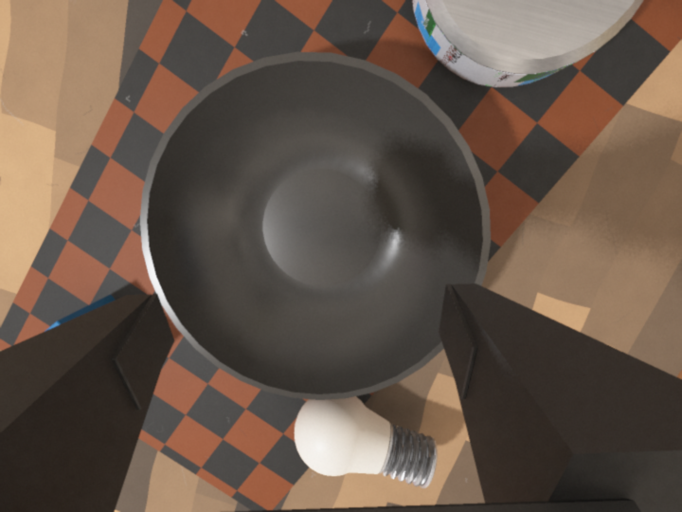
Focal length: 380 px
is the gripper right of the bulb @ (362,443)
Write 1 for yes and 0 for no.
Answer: 0
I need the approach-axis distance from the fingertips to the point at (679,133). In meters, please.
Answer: Roughly 0.10 meters.
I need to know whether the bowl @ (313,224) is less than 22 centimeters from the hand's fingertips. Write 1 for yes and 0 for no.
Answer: 1
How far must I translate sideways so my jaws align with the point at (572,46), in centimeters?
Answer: For the point at (572,46): 10 centimeters right.
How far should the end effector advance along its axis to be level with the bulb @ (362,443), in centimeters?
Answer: Around 3 centimeters to go.
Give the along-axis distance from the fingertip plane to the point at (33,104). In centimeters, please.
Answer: About 13 centimeters.
